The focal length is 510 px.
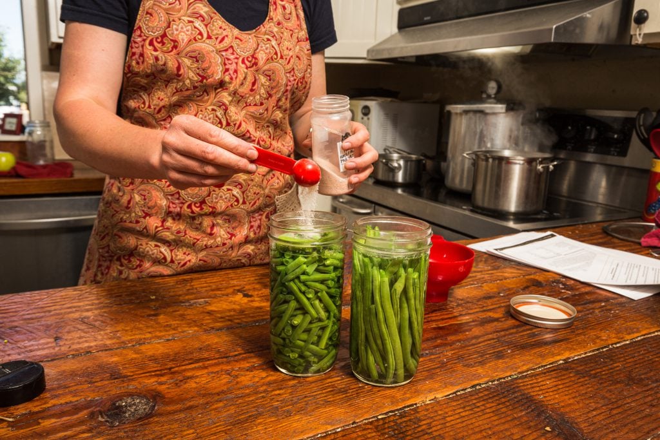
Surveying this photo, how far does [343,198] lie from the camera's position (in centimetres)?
240

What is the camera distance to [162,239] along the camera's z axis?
1094 millimetres

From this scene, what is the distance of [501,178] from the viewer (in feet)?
5.63

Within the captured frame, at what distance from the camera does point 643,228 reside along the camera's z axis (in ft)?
4.73

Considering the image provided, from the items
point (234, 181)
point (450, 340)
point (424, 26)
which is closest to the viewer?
point (450, 340)

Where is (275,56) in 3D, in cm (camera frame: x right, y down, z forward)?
(-12, -35, 111)

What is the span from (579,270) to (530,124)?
3.96 feet

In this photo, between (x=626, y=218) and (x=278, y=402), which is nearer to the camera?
(x=278, y=402)

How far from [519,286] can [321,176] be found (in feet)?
1.42

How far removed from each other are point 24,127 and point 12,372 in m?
2.57

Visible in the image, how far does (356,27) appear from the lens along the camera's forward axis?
101 inches

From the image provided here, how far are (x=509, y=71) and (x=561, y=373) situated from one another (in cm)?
194

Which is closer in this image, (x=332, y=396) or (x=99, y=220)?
(x=332, y=396)

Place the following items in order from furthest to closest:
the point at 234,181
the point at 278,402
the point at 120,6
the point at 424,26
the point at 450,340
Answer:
the point at 424,26 → the point at 234,181 → the point at 120,6 → the point at 450,340 → the point at 278,402

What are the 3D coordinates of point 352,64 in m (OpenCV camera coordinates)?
(0.14, -0.97, 3.21)

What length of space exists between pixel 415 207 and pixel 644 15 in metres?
0.94

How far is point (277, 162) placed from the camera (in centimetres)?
68

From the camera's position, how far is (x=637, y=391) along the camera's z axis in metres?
0.62

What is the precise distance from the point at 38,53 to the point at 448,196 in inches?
88.6

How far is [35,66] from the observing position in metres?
2.70

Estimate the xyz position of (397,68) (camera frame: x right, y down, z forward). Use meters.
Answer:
(0.41, -0.92, 3.11)

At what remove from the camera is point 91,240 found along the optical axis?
119cm

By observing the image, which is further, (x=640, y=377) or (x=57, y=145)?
(x=57, y=145)
